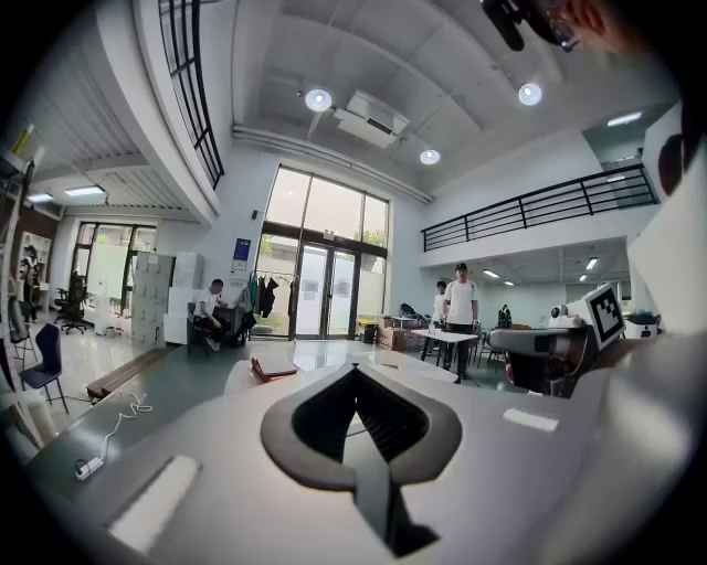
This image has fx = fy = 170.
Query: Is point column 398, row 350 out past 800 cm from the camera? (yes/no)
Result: No.
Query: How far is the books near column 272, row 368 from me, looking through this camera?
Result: 67 cm.
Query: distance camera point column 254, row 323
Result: 304 cm.
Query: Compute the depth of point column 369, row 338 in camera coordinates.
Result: 434 cm.
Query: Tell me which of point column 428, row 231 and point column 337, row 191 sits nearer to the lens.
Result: Point column 337, row 191.
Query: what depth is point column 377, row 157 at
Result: 461 cm.
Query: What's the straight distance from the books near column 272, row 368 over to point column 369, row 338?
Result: 392 cm.
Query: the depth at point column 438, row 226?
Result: 489 cm.
